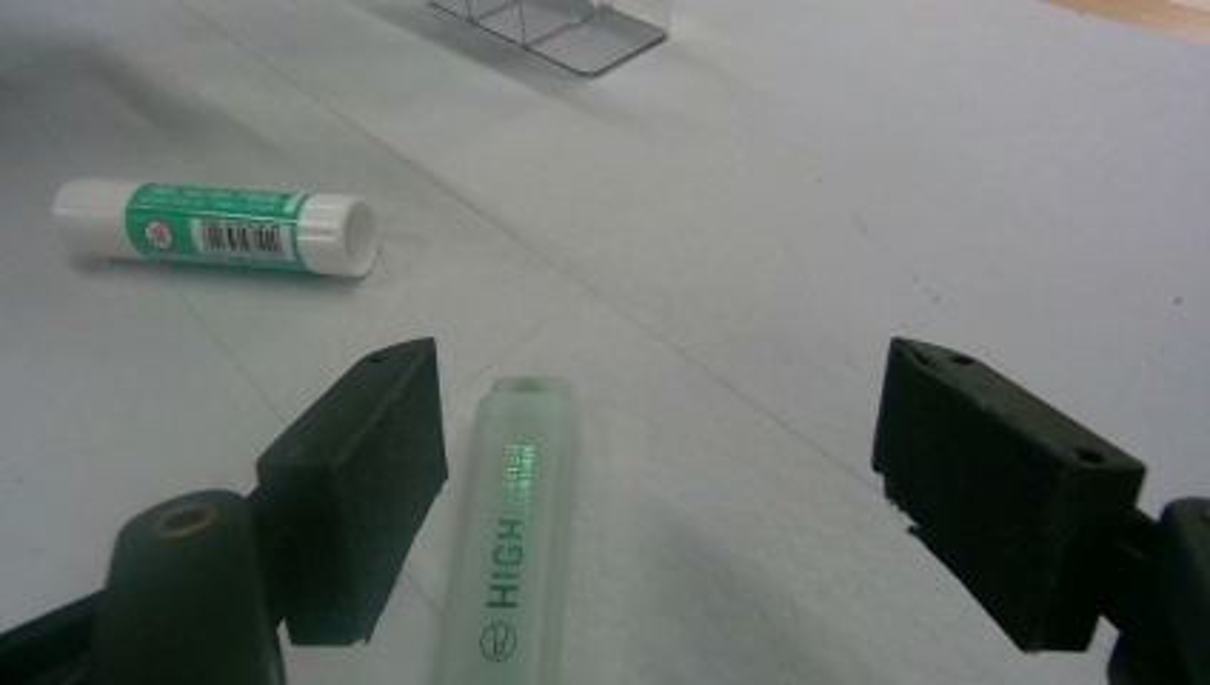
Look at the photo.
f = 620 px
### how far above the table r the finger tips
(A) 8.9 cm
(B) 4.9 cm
(B)

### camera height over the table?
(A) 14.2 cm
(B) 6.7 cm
(A)

